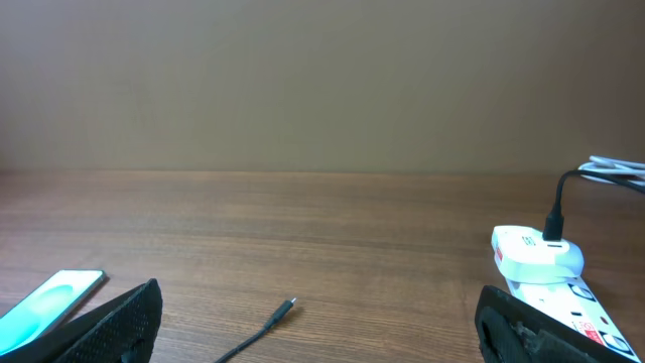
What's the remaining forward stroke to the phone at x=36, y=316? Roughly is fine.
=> 18 centimeters
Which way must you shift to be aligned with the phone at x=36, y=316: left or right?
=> left
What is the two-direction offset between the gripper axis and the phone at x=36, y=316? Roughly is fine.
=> left by 30 centimeters, down by 20 centimeters
